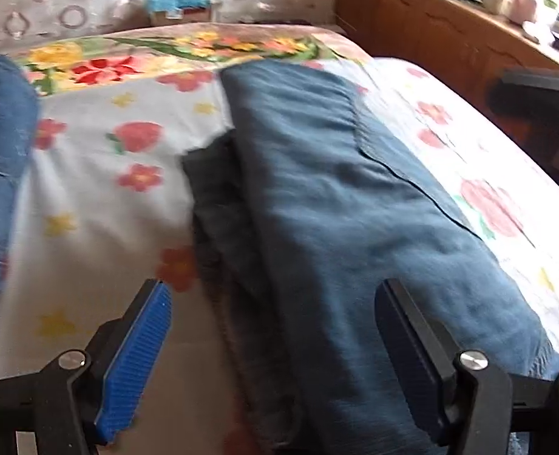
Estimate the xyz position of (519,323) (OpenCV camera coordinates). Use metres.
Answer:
(0.114, 0.048, 0.150)

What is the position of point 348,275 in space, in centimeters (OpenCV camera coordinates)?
(2.8, 2.0, 15.3)

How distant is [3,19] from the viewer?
4.358ft

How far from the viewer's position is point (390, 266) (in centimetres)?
15.7

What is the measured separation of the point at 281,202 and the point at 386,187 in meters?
0.056

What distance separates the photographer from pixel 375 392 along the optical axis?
128 millimetres

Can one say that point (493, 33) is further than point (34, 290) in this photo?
Yes

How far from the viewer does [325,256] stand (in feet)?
0.510

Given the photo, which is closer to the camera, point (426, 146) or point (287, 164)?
point (287, 164)

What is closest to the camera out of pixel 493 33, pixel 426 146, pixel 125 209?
pixel 125 209

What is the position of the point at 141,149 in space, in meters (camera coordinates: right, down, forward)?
(-0.117, -0.065, 0.300)

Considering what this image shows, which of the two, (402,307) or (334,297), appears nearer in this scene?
(402,307)

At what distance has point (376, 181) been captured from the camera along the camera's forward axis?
186 millimetres

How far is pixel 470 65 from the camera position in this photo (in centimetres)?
132.3

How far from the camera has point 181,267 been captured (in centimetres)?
23.2

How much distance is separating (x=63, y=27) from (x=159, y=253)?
6.417 ft

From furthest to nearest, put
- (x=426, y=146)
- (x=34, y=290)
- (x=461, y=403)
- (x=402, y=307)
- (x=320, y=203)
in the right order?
(x=426, y=146) > (x=34, y=290) > (x=320, y=203) > (x=402, y=307) > (x=461, y=403)

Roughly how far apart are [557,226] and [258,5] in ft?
6.628

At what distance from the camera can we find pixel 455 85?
56.57 inches

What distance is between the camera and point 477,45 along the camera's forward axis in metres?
1.243

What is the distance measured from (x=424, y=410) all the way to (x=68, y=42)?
1.494 m

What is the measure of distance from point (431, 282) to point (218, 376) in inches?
4.66

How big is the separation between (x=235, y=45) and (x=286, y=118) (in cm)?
113.3
